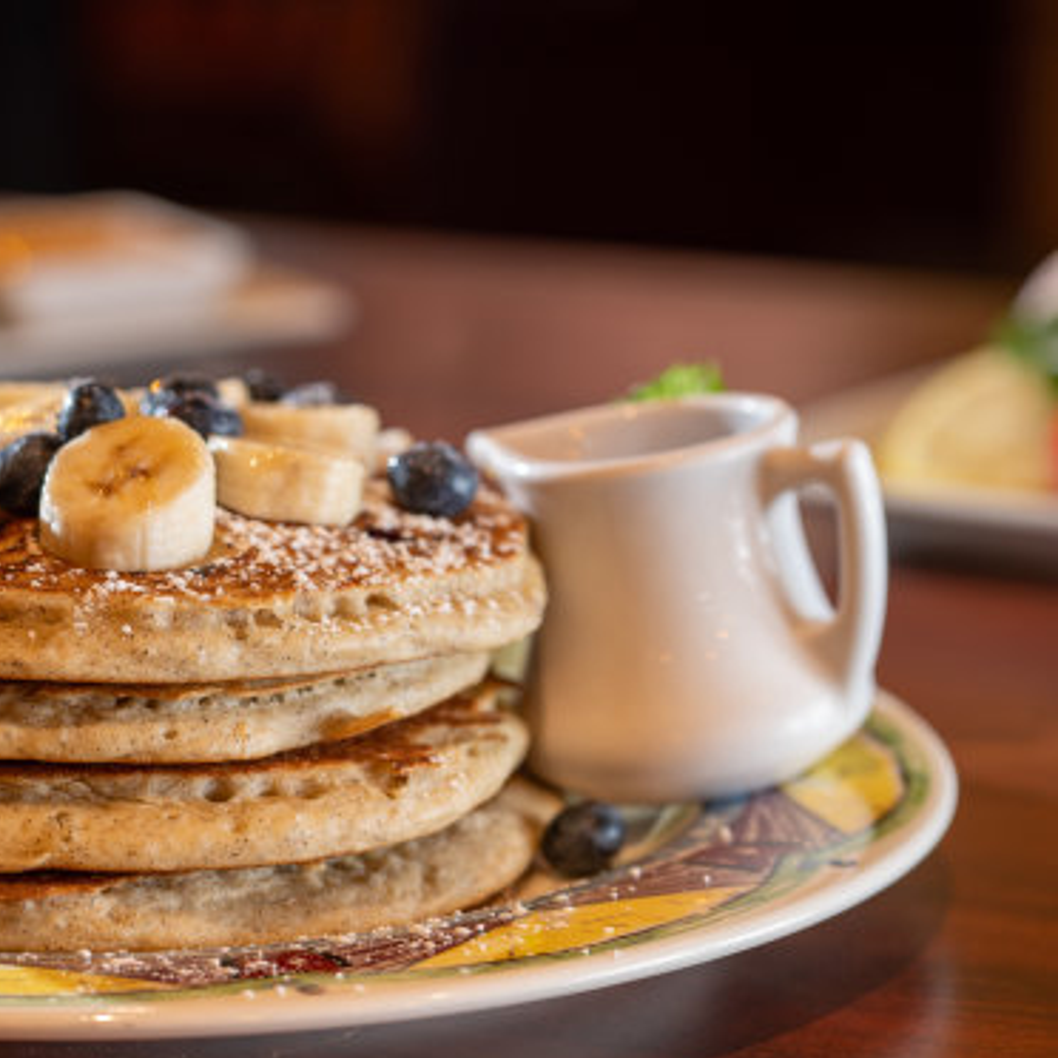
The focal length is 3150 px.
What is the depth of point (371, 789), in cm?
48.7
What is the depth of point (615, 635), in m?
0.524
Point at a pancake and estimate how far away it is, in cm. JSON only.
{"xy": [98, 610], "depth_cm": 47.3}
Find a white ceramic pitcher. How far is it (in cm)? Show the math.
Location: (692, 595)
Endpoints: (652, 402), (732, 792)
Size in the image = sqrt((732 - 652)**2 + (792 - 402)**2) = 398 px
True size ~ 6.6 cm
Depth = focal length * true size / size in the image = 3150 * 6.6 / 398 = 52.2 cm
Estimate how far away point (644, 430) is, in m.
0.546
